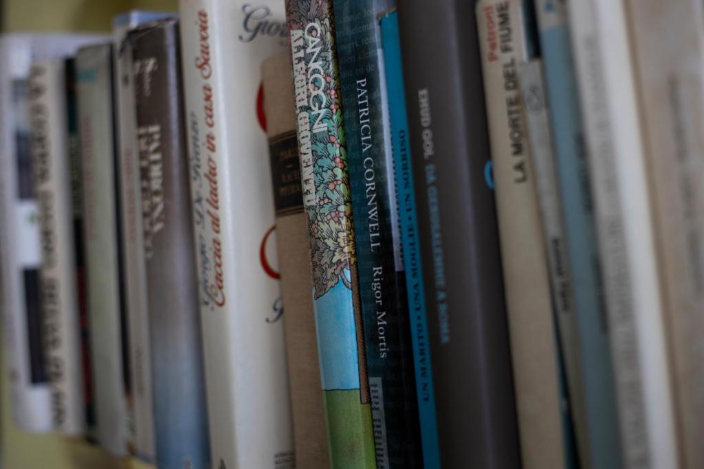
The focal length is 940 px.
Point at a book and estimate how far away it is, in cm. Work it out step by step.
Pixel: (134, 238)
Edges: (123, 13), (144, 460)
Size in the image = √((144 - 123)² + (460 - 13)²) = 447 px
True size ≈ 21.3 cm
Depth = focal length × true size / size in the image = 940 × 21.3 / 447 = 44.8 cm
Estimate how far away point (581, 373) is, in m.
0.321
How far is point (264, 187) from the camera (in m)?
0.402
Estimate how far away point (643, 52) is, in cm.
31.5
